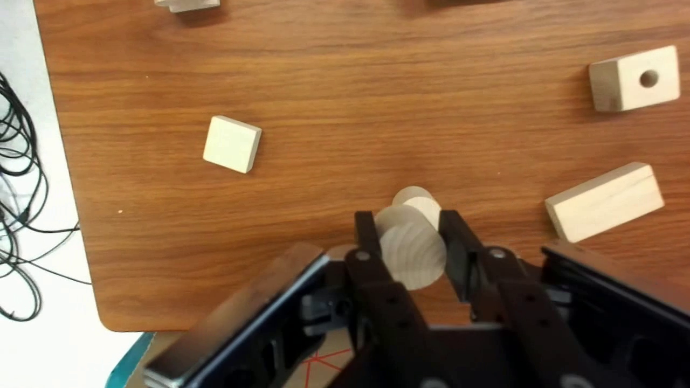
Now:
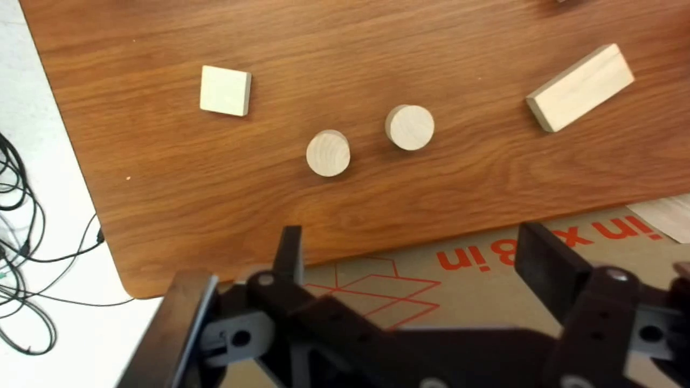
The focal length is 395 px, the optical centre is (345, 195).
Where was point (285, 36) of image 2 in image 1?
[303, 98]
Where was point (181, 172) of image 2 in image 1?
[174, 215]
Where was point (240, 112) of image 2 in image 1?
[243, 169]
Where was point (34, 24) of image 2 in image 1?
[48, 44]
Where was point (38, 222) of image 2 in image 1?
[41, 192]
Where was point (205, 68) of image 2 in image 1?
[214, 119]
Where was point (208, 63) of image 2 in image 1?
[219, 113]
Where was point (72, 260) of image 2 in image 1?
[68, 234]
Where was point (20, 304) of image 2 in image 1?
[11, 269]
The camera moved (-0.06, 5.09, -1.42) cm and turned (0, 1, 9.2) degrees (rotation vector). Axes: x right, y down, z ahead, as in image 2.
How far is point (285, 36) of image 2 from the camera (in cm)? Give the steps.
In image 1: (303, 98)
Lens distortion: small
Without the rotation = (303, 98) rotated by (0, -1, -9.2) degrees = (281, 106)
Parallax in y = 106 - 36 = 70 px
Pixels from centre = 106 - 195 = -89 px
Depth = (focal length * move down - pixels from centre * move ahead) / parallax = (395 * 5.09 - (-89) * (-1.42)) / 70 = (2010.55 - 126.38) / 70 = 1884.17 / 70 = 26.9 cm
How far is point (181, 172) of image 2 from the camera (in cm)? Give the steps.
In image 1: (174, 215)
Lens distortion: small
Without the rotation = (174, 215) rotated by (0, -1, -9.2) degrees = (171, 243)
Parallax in y = 243 - 172 = 71 px
Pixels from centre = 243 - 195 = 48 px
Depth = (focal length * move down - pixels from centre * move ahead) / parallax = (395 * 5.09 - 48 * (-1.42)) / 71 = (2010.55 - (-68.16)) / 71 = 2078.71 / 71 = 29.3 cm
